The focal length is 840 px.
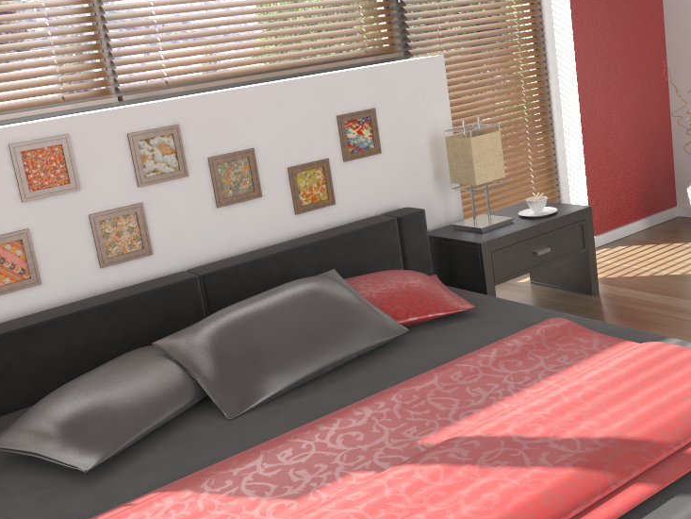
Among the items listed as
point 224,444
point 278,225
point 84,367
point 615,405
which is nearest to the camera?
point 615,405

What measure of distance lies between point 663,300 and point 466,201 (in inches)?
44.8

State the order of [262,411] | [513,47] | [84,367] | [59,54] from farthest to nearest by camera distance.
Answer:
1. [513,47]
2. [59,54]
3. [84,367]
4. [262,411]

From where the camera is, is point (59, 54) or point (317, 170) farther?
point (317, 170)

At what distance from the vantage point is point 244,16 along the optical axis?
11.8 feet

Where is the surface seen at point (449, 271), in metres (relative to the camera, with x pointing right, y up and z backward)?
(0.46, -0.05, -3.72)

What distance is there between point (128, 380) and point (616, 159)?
327 cm

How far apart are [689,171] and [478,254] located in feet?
7.03

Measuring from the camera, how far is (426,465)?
6.22ft

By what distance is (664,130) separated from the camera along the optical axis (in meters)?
4.94

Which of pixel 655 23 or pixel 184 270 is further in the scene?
pixel 655 23

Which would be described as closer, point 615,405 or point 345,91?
point 615,405

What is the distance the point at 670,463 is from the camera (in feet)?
5.90

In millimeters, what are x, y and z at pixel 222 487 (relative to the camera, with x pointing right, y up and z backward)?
(-288, -530, -1984)

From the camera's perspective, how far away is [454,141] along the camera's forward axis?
12.0 feet

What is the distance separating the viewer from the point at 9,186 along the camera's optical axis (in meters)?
2.86

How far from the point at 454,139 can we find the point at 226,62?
1.04m

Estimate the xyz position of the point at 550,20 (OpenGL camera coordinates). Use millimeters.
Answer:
(1123, 1312, -4513)

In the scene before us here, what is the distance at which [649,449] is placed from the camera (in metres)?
1.83

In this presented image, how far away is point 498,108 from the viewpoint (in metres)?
4.40

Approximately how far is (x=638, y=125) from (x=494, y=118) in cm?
99

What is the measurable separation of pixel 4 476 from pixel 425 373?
3.89 ft

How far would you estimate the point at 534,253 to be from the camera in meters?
3.68
